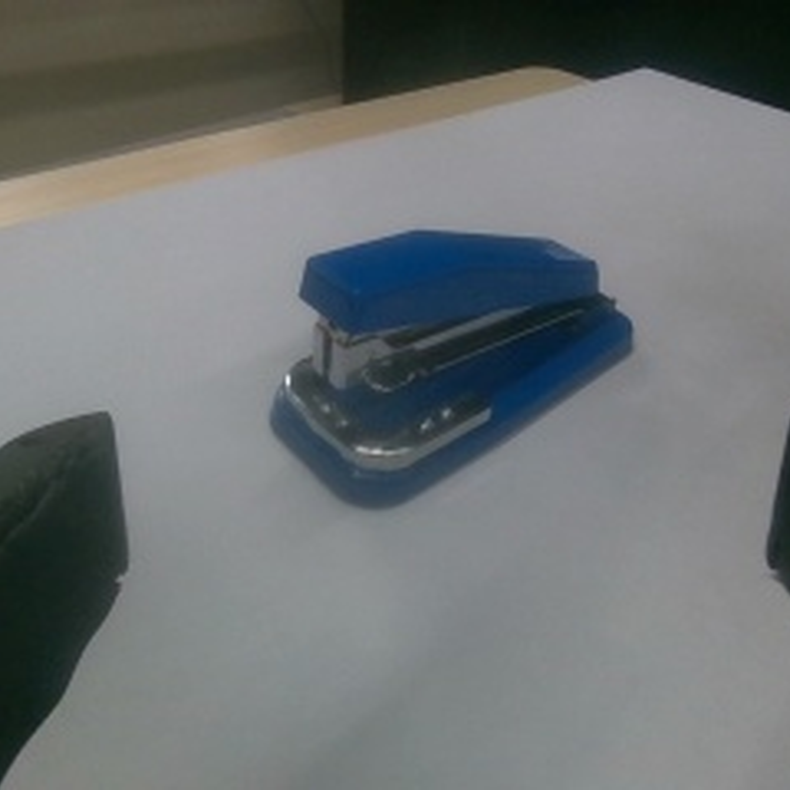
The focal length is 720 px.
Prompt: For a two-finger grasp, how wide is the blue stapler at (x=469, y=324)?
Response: 7.2 cm

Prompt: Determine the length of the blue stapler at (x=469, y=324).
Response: 11.3 cm

